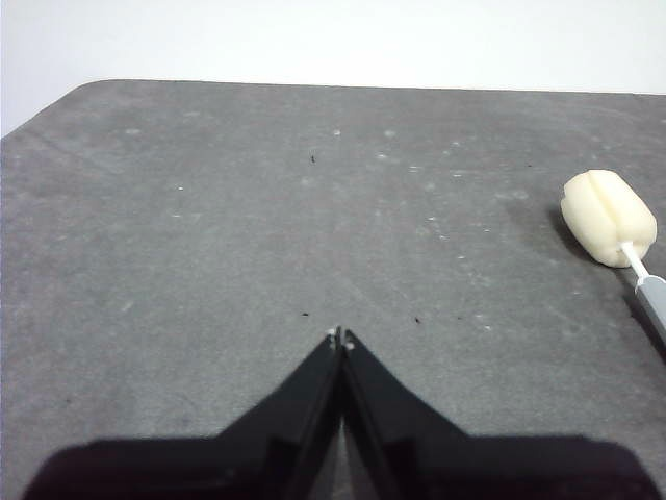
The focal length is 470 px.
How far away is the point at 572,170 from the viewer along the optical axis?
50.5 cm

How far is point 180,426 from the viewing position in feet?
0.78

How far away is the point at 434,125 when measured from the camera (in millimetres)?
601

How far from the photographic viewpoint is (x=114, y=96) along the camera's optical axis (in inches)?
25.61

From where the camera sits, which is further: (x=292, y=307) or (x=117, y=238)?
(x=117, y=238)

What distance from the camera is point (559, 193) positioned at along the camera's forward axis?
46.0cm

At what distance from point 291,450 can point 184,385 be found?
8.16 inches

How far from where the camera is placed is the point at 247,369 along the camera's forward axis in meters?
0.27

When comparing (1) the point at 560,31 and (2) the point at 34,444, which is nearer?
(2) the point at 34,444

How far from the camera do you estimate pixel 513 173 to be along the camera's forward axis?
492 millimetres

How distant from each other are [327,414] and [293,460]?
31 mm

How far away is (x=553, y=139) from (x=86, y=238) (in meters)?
0.51

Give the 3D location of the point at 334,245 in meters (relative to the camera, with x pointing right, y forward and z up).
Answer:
(-0.005, 0.372, 0.004)

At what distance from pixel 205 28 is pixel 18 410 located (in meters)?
0.59

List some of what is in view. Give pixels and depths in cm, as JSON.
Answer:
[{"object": "cup brush", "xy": [614, 223], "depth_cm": 34.7}]

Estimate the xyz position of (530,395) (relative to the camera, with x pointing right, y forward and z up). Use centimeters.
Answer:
(10.4, 26.0, -7.9)

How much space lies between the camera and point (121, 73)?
0.71 meters

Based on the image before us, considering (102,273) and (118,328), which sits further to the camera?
(102,273)
